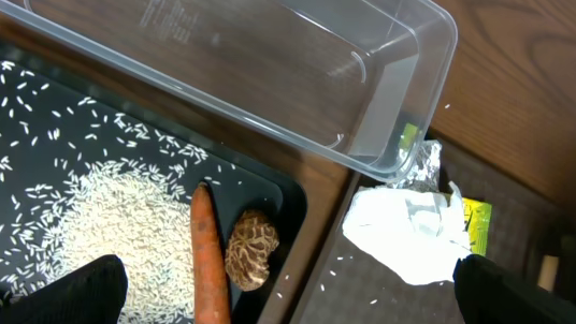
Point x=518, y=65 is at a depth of 382 mm.
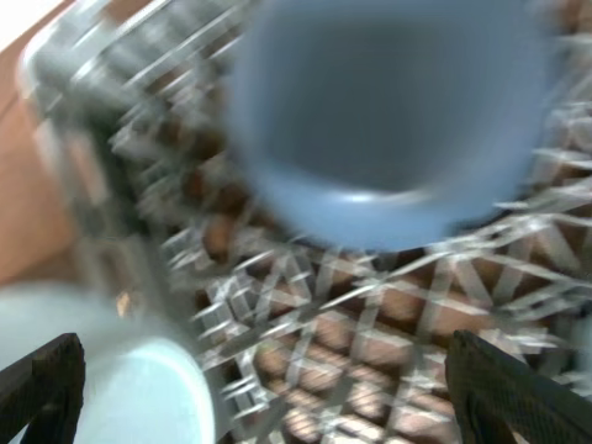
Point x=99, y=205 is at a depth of 287 mm.
